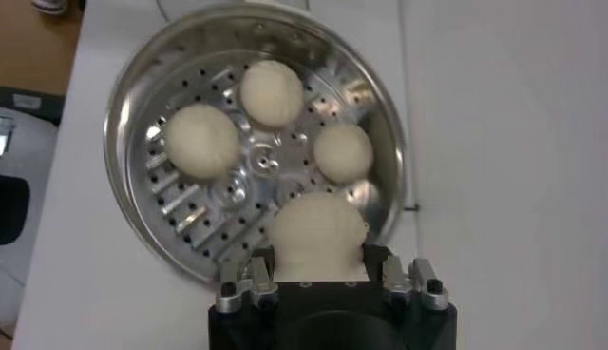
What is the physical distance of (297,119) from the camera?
1.312ft

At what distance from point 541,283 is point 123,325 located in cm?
54.7

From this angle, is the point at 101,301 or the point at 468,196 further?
the point at 468,196

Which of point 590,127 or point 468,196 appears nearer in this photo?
point 590,127

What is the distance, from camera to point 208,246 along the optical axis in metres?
0.326

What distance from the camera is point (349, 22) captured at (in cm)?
66.0

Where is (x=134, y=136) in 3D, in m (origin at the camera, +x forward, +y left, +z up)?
(0.314, 0.173, 0.045)

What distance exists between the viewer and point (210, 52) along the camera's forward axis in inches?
14.25

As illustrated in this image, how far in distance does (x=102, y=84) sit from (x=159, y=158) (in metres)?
0.243

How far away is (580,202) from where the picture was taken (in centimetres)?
37.0

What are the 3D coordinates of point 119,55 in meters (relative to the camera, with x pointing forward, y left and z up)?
(0.488, 0.295, 0.197)

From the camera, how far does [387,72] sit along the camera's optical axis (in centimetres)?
66.4

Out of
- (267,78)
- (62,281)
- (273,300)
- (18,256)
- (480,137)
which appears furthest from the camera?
(18,256)

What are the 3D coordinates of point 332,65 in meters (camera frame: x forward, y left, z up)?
(0.386, -0.032, 0.143)

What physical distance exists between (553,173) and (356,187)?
0.258 m

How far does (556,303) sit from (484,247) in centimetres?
11.4

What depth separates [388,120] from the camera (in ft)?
1.213

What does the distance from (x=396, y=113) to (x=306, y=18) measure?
0.487 feet

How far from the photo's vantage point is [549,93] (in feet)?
1.345

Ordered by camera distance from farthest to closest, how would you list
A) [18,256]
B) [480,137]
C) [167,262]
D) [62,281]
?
[18,256], [480,137], [62,281], [167,262]

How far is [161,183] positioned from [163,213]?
3.2cm

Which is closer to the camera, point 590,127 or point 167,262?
point 167,262

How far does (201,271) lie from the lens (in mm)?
315
